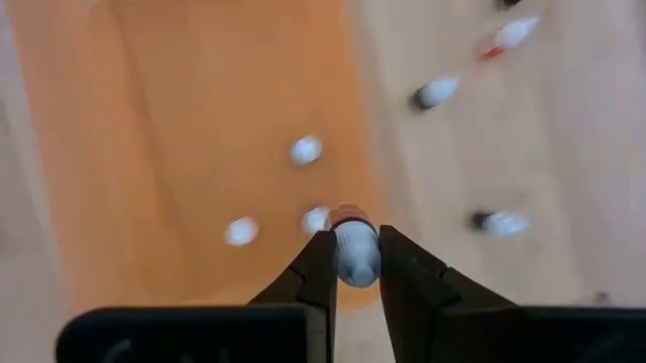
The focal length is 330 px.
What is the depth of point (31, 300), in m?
0.22
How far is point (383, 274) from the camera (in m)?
0.09
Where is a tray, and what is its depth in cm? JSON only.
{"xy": [222, 121], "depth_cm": 24.4}
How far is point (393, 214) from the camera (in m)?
0.27
